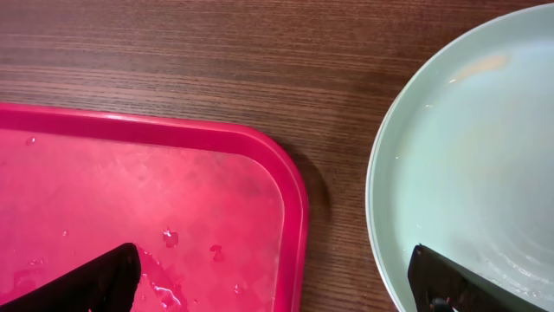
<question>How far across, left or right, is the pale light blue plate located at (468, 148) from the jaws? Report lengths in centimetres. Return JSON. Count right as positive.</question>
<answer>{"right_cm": 10.2}</answer>
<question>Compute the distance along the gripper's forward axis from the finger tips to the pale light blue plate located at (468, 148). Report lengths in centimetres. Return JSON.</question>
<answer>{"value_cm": 6.4}</answer>
